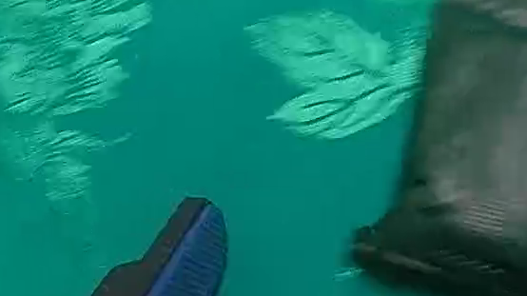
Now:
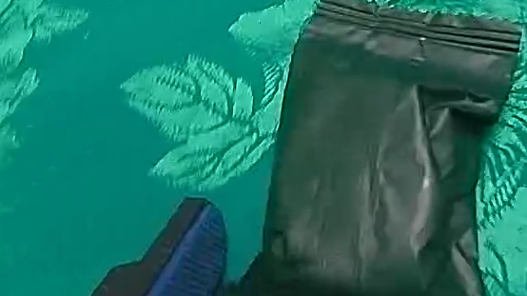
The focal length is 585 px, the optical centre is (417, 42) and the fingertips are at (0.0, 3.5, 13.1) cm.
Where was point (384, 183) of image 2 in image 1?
out of view
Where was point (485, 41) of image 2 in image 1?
out of view
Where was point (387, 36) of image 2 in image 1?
[521, 7]
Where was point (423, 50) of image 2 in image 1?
out of view
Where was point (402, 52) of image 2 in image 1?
out of view
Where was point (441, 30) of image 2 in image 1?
out of view
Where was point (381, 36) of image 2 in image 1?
[516, 7]
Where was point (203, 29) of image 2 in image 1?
out of view
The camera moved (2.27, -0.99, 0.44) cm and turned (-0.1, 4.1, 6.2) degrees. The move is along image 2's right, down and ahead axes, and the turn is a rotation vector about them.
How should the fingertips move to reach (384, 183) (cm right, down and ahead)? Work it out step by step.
Same point in image 1: out of view, so can't triangulate
Depth by eye ≈ 11.4 cm
Right of the camera = (x - centre x) * depth / focal length = (384 - 417) * 11.4 / 585 = -0.6 cm
Down from the camera = (y - centre y) * depth / focal length = (183 - 42) * 11.4 / 585 = 2.7 cm
Offset = (right, down, depth) - fingertips = (-0.6, 2.7, 11.4) - (0.0, 3.5, 13.1) = (-0.6, -0.8, -1.7) cm
Between the fingers? maybe
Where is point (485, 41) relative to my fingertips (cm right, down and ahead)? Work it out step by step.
Same point in image 1: out of view, so can't triangulate
Depth by eye ≈ 14.2 cm
Right of the camera = (x - centre x) * depth / focal length = (485 - 417) * 14.2 / 585 = 1.7 cm
Down from the camera = (y - centre y) * depth / focal length = (41 - 42) * 14.2 / 585 = 0.0 cm
Offset = (right, down, depth) - fingertips = (1.7, 0.0, 14.2) - (0.0, 3.5, 13.1) = (1.7, -3.5, 1.1) cm
Between the fingers? no
